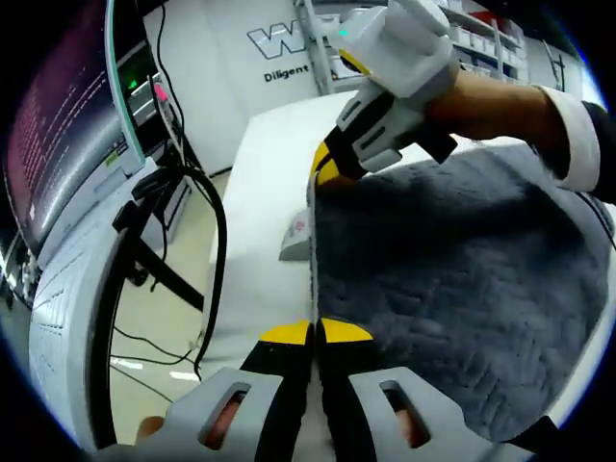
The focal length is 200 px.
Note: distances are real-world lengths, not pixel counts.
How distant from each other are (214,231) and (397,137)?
5.874 feet

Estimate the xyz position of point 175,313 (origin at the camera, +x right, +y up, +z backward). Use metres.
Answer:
(-0.971, -0.589, -1.138)

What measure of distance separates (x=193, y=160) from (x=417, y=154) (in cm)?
261.4

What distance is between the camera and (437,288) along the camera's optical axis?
5.17 inches

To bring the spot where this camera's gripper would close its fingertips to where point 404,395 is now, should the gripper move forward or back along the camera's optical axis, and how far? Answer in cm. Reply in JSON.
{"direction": "back", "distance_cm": 7.3}

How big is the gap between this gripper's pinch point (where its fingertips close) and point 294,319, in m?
0.03

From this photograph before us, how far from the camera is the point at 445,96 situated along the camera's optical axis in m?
0.10

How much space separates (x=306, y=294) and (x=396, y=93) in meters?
0.16

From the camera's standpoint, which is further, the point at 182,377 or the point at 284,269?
the point at 182,377

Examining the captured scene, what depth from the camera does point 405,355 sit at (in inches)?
4.08

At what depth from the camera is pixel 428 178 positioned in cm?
21.4

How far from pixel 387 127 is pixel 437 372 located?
0.18 metres

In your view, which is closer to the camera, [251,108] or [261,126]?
[261,126]

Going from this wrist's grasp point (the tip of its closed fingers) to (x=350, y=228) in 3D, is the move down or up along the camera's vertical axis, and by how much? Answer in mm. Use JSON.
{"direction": "up", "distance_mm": 52}

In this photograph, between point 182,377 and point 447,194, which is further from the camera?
point 182,377

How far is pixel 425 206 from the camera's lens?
0.613 feet

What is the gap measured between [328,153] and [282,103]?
8.253ft

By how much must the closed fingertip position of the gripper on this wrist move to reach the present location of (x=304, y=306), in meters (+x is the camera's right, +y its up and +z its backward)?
(-0.003, -0.009, -0.029)

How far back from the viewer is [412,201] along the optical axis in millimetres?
195

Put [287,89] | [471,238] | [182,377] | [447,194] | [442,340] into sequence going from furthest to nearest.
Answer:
[287,89] → [182,377] → [447,194] → [471,238] → [442,340]

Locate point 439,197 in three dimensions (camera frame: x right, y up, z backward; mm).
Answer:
(140, 36, -191)

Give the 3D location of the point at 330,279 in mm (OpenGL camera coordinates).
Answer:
(15, -39, -160)

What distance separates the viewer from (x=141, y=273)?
1404 mm

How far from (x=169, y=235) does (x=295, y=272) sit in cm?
207.6

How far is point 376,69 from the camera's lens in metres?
0.09

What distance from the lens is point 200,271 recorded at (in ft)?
4.47

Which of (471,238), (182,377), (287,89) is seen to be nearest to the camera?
(471,238)
